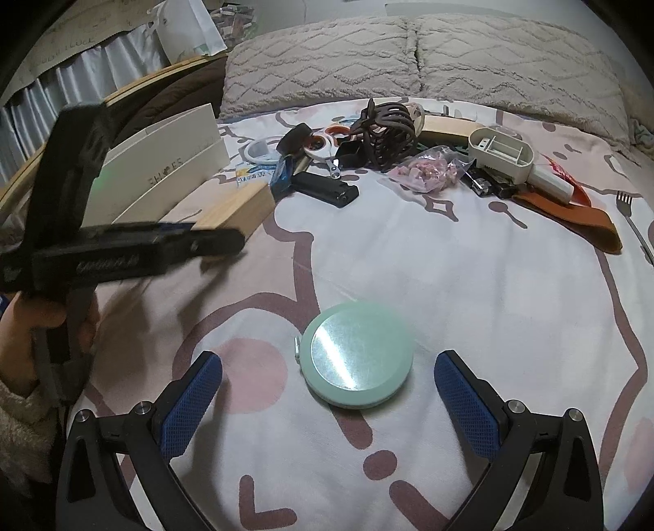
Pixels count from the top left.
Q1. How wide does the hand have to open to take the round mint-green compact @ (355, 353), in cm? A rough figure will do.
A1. roughly 5 cm

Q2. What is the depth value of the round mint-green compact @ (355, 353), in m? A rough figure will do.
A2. roughly 0.10 m

